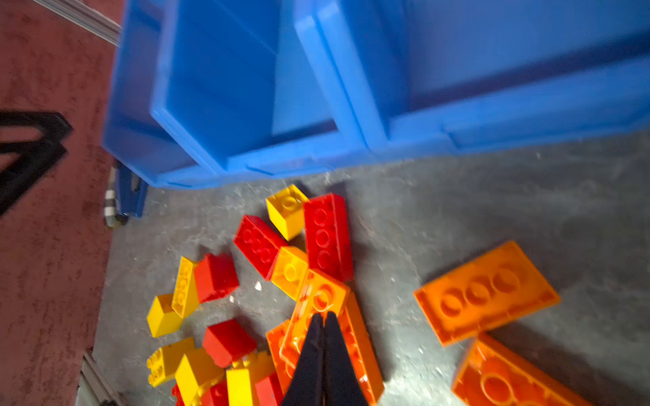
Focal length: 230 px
What forward distance along the gripper's pointing direction separates the fingertips from the tilted long orange brick at (x=317, y=292)? Report lengths in centimeters. No need to be exact.
approximately 6 cm
does the gripper's pointing line pass within 2.9 cm of the tilted long orange brick at (x=317, y=292)
nope
